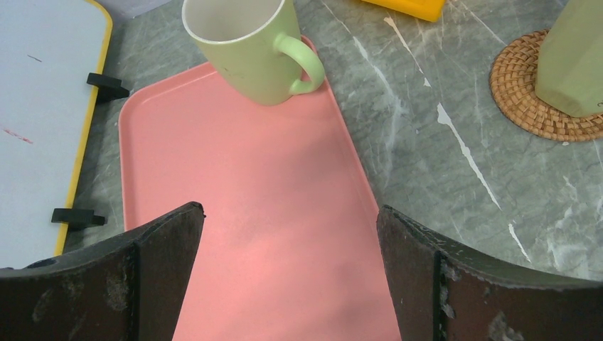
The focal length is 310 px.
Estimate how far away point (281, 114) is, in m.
0.297
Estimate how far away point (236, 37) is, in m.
0.273
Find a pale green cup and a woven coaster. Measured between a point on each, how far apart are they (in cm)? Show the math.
Pale green cup: at (256, 65), depth ≈ 23.1 cm
Woven coaster: at (524, 109), depth ≈ 24.8 cm
Gap across the image ≈ 21.8 cm
Depth gap = 24.8 - 23.1 = 1.7 cm
Straight-line distance = sqrt(gap across the image^2 + depth gap^2) = sqrt(21.8^2 + 1.7^2) = 21.9 cm
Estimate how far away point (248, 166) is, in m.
0.287
